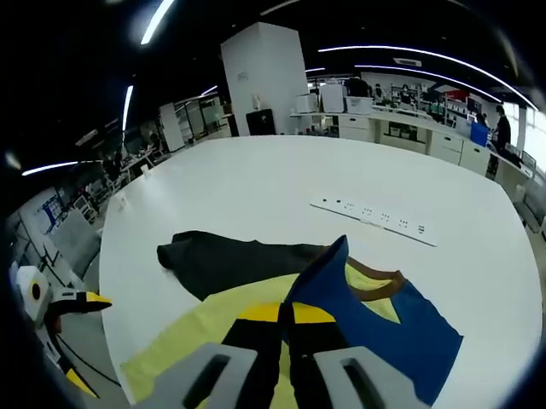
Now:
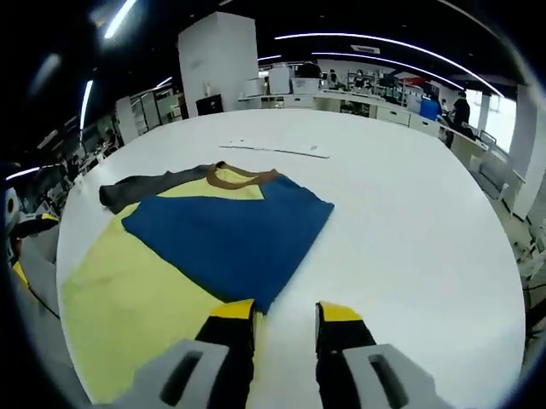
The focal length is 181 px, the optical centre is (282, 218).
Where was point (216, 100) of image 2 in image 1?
[267, 114]
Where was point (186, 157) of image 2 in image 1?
[269, 213]
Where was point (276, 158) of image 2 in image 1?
[390, 243]
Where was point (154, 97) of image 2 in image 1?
[199, 105]
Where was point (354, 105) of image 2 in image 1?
[402, 123]
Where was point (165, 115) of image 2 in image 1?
[210, 123]
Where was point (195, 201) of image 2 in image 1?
hidden
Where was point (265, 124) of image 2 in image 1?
[350, 169]
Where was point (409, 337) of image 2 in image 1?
out of view
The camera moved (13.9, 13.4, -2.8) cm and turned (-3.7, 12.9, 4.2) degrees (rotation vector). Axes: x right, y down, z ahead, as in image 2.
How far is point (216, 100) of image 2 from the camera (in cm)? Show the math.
Same point in image 1: (267, 114)
Lens distortion: too large to triangulate
Estimated depth ≈ 205.8 cm
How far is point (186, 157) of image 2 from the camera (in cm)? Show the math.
Same point in image 1: (269, 213)
Lens distortion: too large to triangulate
Estimated depth ≈ 41.7 cm
